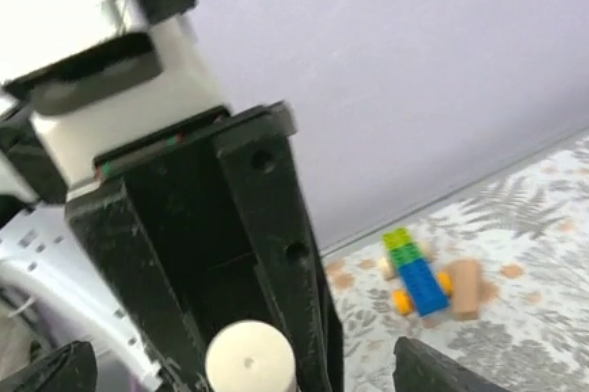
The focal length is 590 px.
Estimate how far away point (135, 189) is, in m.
0.190
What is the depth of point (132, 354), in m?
0.515
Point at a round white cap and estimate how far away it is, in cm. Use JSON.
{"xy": [250, 361], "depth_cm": 15.3}
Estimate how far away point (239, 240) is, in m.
0.210
